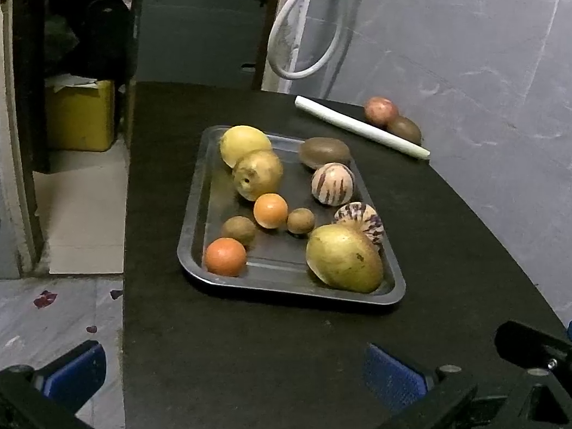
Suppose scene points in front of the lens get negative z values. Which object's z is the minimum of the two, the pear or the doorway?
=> the doorway
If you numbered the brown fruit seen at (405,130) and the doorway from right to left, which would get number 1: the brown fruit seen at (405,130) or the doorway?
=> the brown fruit
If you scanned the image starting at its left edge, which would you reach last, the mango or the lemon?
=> the mango
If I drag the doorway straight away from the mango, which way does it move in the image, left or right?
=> left
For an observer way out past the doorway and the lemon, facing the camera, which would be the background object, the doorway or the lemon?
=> the lemon
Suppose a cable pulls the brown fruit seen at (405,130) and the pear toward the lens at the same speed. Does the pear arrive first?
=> yes
